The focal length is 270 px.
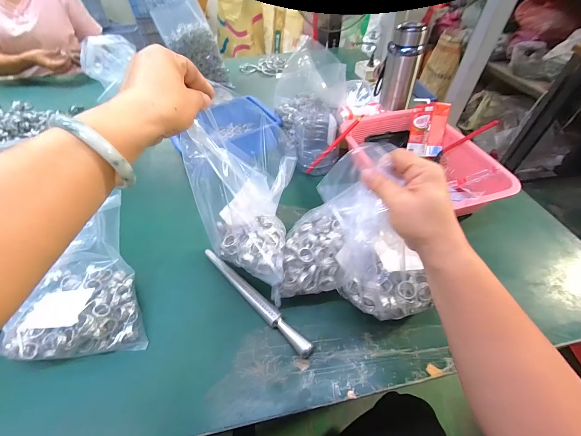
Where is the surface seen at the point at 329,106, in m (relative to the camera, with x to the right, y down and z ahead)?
(0.098, -0.279, 0.668)

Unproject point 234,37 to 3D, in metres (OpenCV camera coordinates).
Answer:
(-0.458, -1.480, 2.189)

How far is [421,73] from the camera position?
185.2 cm

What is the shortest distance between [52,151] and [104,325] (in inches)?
11.14

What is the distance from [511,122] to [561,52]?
44.5 cm

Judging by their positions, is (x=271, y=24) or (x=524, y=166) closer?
(x=524, y=166)

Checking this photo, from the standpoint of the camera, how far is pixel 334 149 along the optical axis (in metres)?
0.58

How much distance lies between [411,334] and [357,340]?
75 mm

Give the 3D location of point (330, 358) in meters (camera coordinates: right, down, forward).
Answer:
(0.054, 0.187, 0.354)

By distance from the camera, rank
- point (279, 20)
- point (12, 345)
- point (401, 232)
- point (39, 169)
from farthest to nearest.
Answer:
1. point (279, 20)
2. point (12, 345)
3. point (401, 232)
4. point (39, 169)

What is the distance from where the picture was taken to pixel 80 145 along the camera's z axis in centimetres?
18.6

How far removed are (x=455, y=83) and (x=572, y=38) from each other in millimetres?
1226

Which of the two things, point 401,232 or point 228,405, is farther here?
point 228,405

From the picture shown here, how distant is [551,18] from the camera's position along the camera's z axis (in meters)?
1.25

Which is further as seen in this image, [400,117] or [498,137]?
[498,137]

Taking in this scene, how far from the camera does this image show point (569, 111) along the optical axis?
135.6 centimetres

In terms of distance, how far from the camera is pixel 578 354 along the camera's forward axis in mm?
885

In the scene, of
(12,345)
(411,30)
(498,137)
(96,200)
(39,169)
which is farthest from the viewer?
(498,137)

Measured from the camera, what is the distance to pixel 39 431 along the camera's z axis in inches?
14.36

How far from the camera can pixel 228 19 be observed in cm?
211.7

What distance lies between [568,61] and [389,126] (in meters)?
1.22

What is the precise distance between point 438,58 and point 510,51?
362mm

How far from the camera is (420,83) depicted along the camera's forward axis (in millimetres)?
1903
